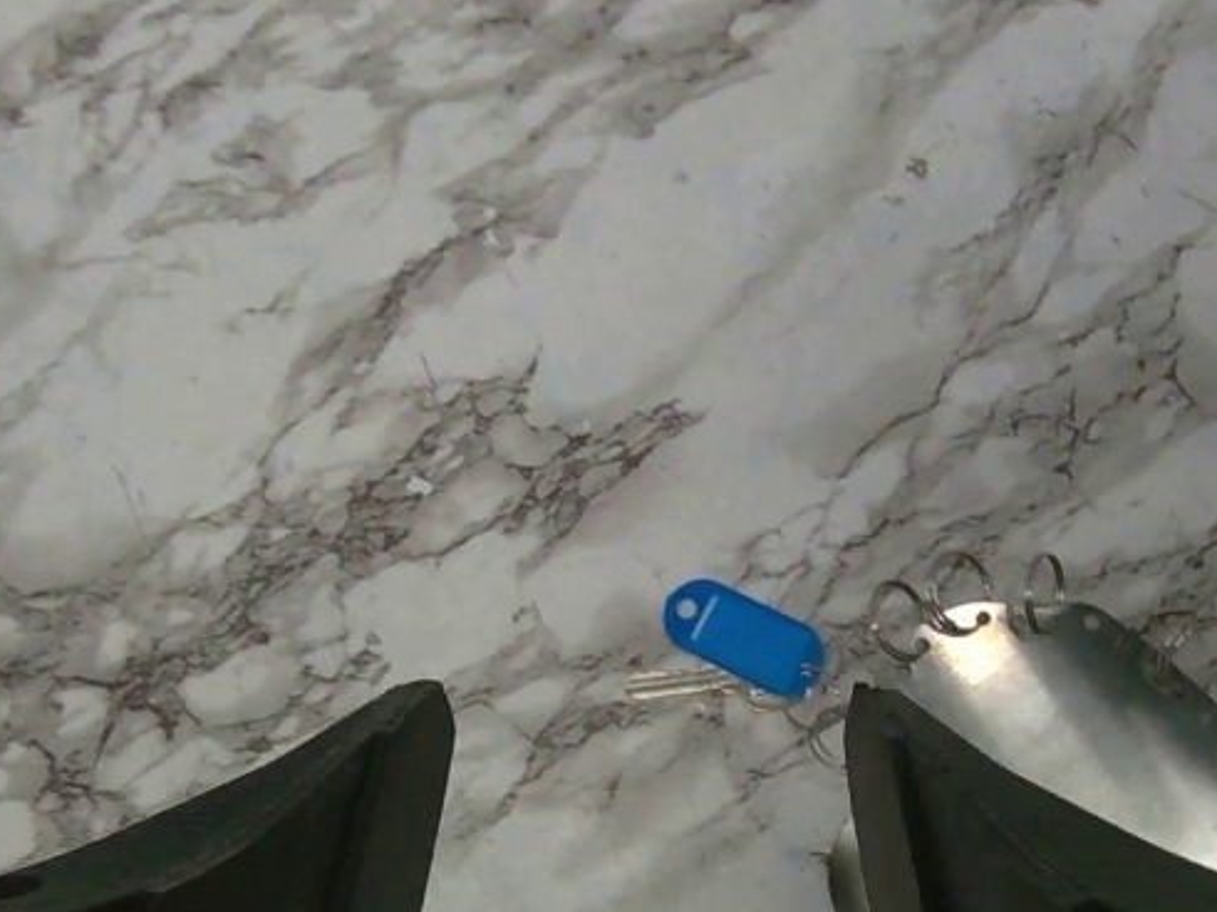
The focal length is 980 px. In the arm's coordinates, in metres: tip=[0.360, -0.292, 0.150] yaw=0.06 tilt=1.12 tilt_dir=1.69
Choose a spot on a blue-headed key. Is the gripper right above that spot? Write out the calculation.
Blue-headed key: at (722, 625)
Where the gripper would land: (728, 763)
Gap right in the image ~ -0.001 m
Gap up in the image ~ 0.039 m
Image right, in the arm's axes = (cos(yaw), sin(yaw)) = (cos(0.06), sin(0.06)) = (0.998, 0.060)
Image up, in the arm's axes = (-sin(yaw), cos(yaw)) = (-0.060, 0.998)
Move = gap right * image right + gap up * image up = -0.001 * (0.998, 0.060) + 0.039 * (-0.060, 0.998) = (-0.003, 0.039) m
Goal = tip + move = (0.360, -0.292) + (-0.003, 0.039) = (0.357, -0.253) m
Length of the move = sqrt((-0.003)**2 + 0.039**2) = 0.039 m
Lined up (within 0.02 m)? 0.039 >= 0.02, so no
